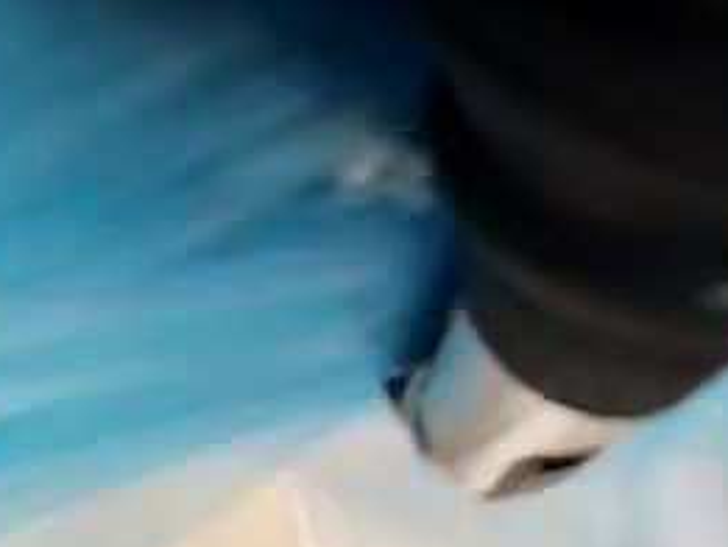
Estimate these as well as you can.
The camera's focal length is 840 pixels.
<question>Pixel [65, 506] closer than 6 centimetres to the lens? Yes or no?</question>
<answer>no</answer>
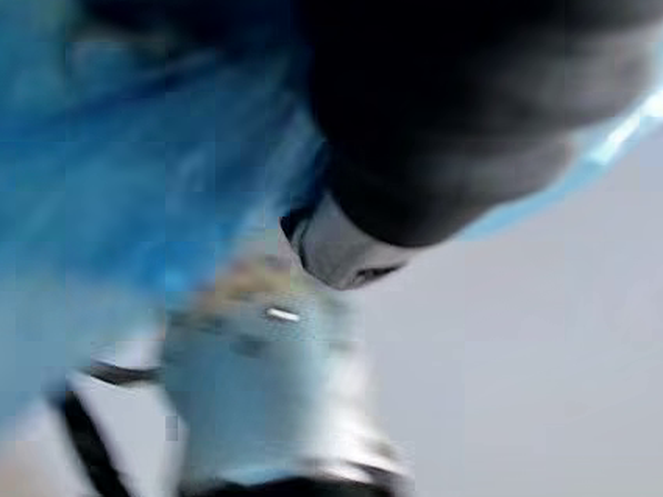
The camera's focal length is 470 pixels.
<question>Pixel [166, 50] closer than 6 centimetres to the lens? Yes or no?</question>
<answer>no</answer>
